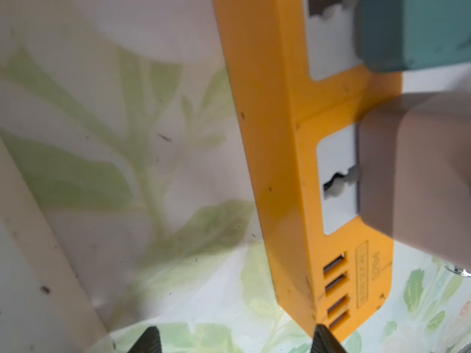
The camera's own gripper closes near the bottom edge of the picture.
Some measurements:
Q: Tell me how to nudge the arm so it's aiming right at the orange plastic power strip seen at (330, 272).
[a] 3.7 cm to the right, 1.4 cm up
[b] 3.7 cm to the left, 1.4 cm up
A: [a] 3.7 cm to the right, 1.4 cm up
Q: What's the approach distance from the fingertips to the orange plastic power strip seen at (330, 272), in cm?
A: 1.9 cm
